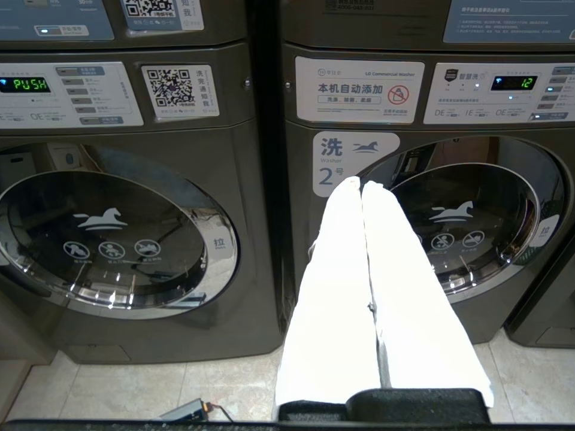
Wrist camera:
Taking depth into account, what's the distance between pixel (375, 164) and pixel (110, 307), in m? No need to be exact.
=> My estimate is 0.73 m.
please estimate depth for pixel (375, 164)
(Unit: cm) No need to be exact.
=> Looks like 70 cm.
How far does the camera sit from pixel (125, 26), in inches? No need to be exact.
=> Approximately 21 in.
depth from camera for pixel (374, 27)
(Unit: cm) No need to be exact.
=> Estimated at 53 cm.
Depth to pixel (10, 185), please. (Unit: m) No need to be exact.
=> It's roughly 0.76 m from the lens.
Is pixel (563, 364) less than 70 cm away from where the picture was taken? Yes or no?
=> no
